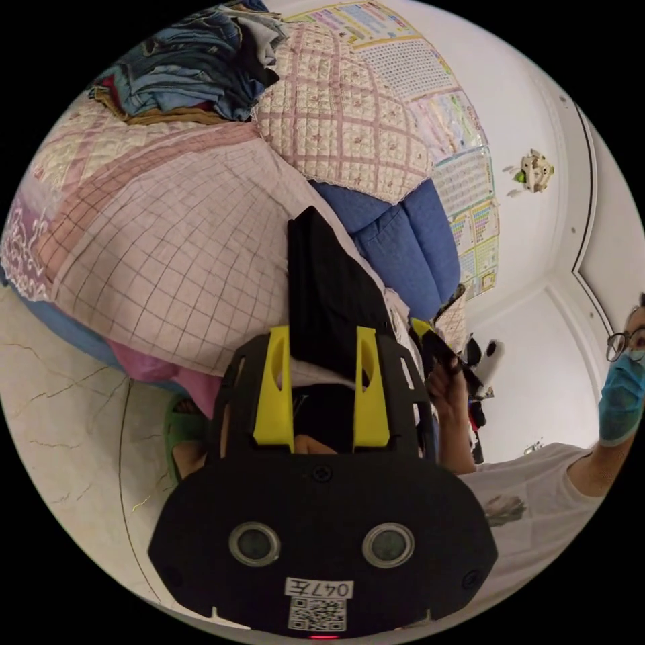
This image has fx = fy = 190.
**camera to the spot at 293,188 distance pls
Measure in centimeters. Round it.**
117cm

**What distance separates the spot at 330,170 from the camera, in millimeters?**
1390mm

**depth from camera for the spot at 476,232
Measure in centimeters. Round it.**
321cm

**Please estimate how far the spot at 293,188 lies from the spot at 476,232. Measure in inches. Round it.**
173in

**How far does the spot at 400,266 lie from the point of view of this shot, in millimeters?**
2413mm

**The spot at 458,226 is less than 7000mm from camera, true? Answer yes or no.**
yes

